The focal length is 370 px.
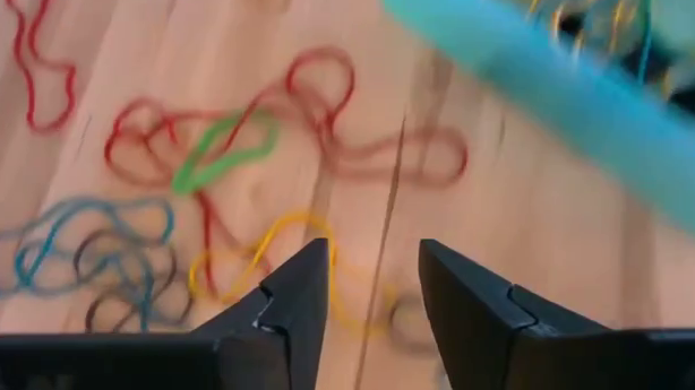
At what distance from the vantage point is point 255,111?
231mm

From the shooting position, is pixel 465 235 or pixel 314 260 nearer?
pixel 314 260

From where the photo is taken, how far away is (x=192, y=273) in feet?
0.70

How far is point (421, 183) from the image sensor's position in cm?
20.6

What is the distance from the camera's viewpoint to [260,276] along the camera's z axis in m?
0.21

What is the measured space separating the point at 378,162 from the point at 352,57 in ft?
0.23

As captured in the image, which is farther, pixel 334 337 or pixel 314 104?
pixel 314 104

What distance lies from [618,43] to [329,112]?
0.533 feet

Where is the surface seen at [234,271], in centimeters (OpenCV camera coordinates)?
(-6.4, 4.4, 20.9)

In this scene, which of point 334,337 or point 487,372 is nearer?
point 487,372

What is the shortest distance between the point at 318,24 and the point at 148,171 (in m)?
0.14

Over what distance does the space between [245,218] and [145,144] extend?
0.09m

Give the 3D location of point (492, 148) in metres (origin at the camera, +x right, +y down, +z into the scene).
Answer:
(0.081, -0.026, 0.205)

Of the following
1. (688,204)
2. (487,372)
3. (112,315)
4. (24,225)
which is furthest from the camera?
(24,225)

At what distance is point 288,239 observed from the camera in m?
0.21

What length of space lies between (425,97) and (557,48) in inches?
3.15

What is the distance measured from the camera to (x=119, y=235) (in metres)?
0.22

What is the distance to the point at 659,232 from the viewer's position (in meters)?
0.18

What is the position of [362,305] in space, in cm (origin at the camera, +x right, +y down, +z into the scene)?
(0.8, 5.9, 19.6)

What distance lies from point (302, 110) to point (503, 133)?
0.387ft

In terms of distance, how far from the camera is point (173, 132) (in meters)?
0.24

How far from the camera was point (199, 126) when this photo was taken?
0.769 feet

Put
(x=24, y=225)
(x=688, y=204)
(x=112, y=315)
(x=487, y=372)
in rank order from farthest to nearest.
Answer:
(x=24, y=225) → (x=112, y=315) → (x=688, y=204) → (x=487, y=372)
